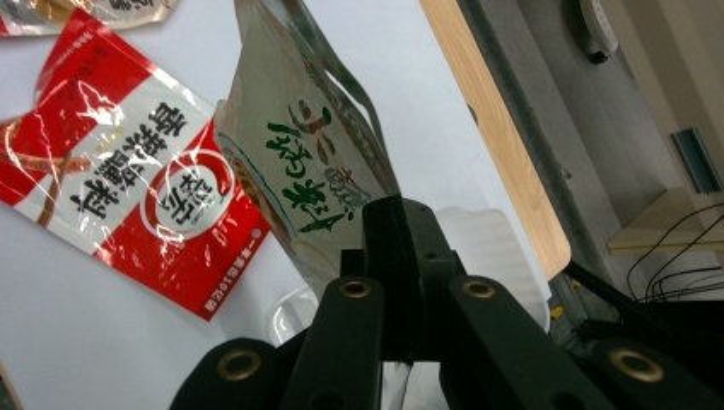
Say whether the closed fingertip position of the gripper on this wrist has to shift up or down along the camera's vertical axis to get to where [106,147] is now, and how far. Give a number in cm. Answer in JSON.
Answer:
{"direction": "up", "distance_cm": 5.1}

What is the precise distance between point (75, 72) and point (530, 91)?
149.8 cm

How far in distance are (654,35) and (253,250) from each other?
1359mm

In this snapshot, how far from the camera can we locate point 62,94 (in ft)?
0.89

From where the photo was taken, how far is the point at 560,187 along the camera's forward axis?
142.0 centimetres

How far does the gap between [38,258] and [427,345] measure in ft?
1.03

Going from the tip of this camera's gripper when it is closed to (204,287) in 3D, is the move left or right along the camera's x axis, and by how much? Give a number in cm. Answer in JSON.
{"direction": "left", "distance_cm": 13.4}

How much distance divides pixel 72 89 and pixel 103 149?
4.7 centimetres

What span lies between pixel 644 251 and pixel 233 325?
1517 millimetres

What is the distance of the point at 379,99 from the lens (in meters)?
0.42

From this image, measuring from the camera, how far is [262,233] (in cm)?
31.5

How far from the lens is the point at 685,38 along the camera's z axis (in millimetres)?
1046

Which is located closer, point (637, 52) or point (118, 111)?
point (118, 111)

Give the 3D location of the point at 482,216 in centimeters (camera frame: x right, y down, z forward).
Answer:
(11.6, 1.1, 35.7)

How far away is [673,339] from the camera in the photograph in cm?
102.6

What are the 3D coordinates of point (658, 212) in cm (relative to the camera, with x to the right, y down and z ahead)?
(121.6, 3.4, 150.7)

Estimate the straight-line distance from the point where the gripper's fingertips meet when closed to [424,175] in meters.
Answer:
0.32

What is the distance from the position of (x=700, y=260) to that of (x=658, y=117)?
537mm

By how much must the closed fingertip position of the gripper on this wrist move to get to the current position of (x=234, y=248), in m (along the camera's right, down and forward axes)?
(-0.114, 0.030, 0.196)

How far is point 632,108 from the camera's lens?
1698 millimetres

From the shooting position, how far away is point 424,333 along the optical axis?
7.6 cm

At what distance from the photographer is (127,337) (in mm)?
281

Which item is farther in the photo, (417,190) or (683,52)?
(683,52)

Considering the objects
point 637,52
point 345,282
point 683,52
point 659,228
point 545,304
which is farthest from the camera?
point 659,228

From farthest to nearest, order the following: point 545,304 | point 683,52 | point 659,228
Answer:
point 659,228, point 683,52, point 545,304

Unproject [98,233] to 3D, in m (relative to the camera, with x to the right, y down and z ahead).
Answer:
(-0.201, 0.022, 0.281)
